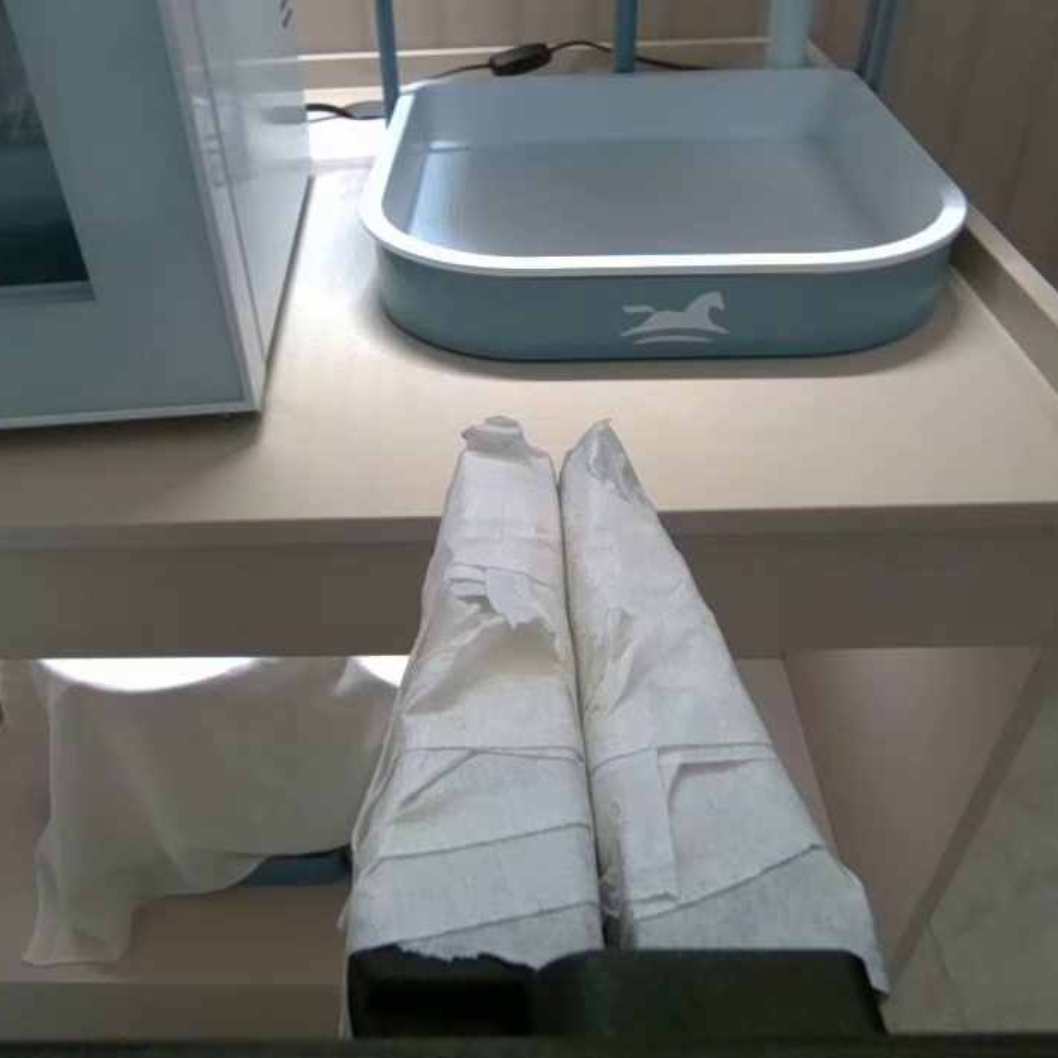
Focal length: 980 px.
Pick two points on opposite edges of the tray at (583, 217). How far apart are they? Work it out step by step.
Real size ~ 33.4 cm
Edges: (365, 224), (965, 207)
Size in pixels = sqrt((965 - 365)**2 + (224 - 207)**2) = 600 px
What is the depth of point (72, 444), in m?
0.501
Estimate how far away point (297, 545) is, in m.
0.459
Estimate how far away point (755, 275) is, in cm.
50.4
